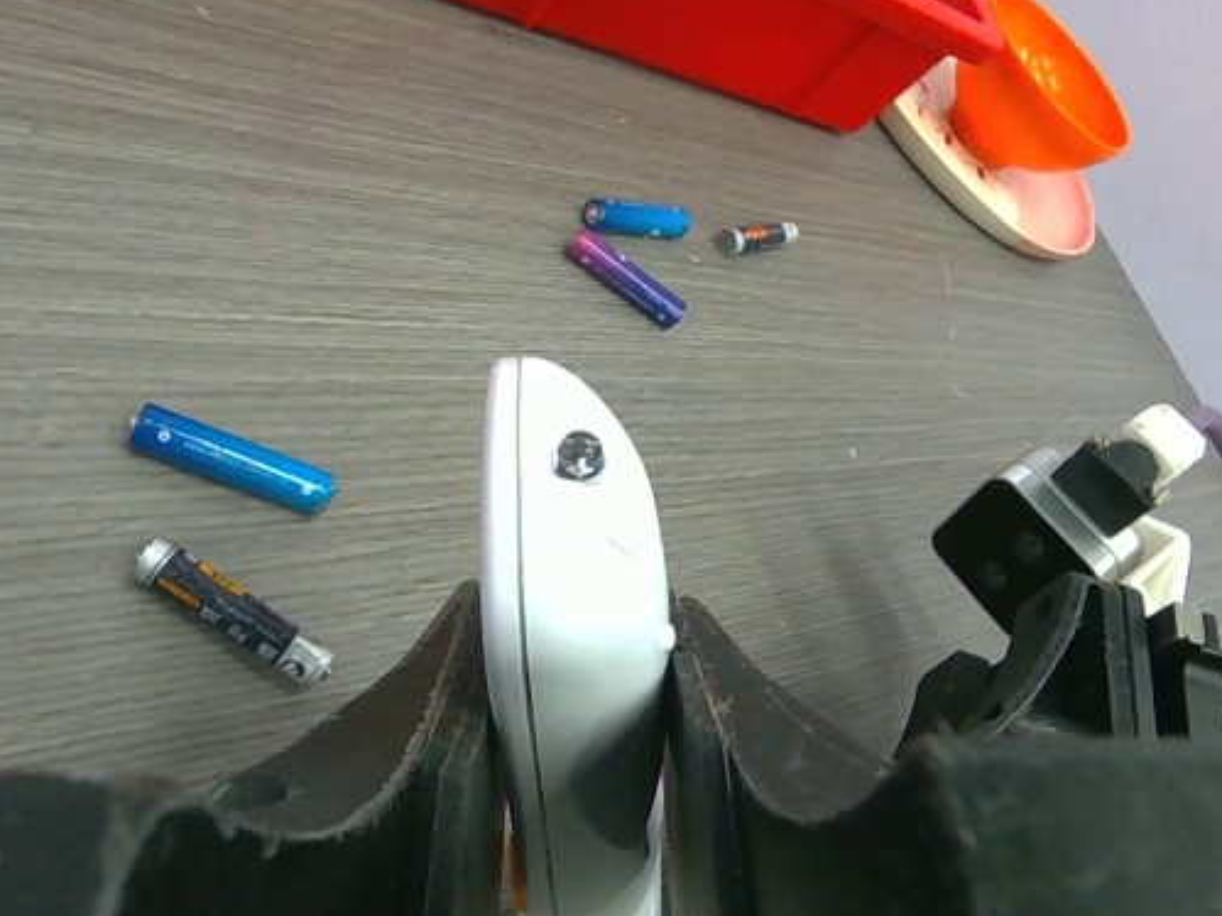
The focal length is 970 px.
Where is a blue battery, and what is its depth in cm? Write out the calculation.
Position in the image: (160, 434)
Opposite edges: (128, 421), (332, 498)
Apparent span = √((332 - 128)² + (498 - 421)²) = 218 px
Actual span ≈ 4.3 cm
Depth = focal length · actual span / apparent span = 970 · 4.3 / 218 = 19.1 cm
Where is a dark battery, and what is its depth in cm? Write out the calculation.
Position in the image: (167, 569)
Opposite edges: (142, 552), (326, 670)
Apparent span = √((326 - 142)² + (670 - 552)²) = 219 px
Actual span ≈ 4.2 cm
Depth = focal length · actual span / apparent span = 970 · 4.2 / 219 = 18.6 cm
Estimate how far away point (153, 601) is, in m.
0.188
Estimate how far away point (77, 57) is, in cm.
23.6
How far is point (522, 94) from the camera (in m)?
0.334
